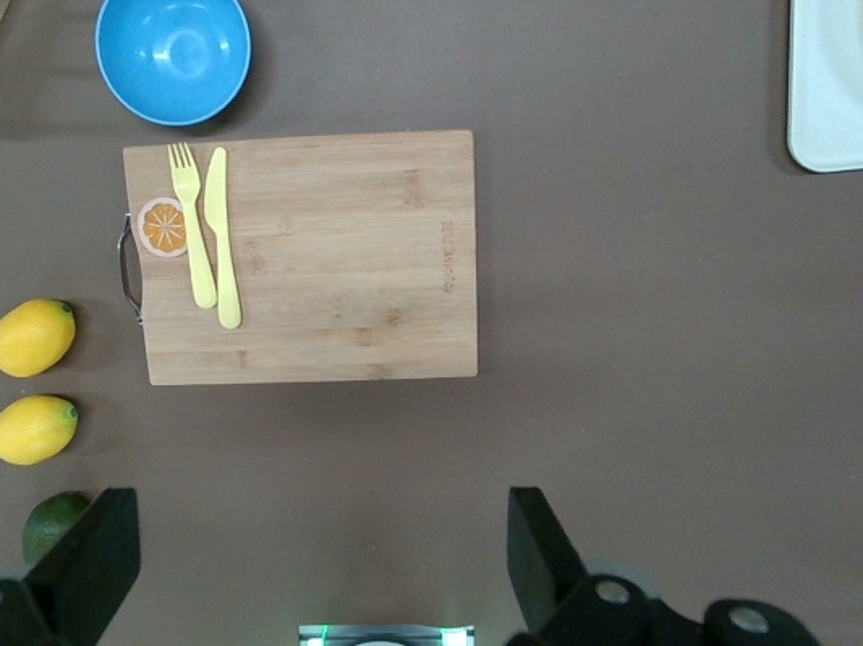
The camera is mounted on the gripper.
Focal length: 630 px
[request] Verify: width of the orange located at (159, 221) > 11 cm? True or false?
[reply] false
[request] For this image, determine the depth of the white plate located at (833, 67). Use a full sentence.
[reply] The z-distance from the camera to the white plate located at (833, 67) is 56.3 cm.
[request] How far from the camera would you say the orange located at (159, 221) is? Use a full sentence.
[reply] The orange located at (159, 221) has a depth from the camera of 59.7 cm.
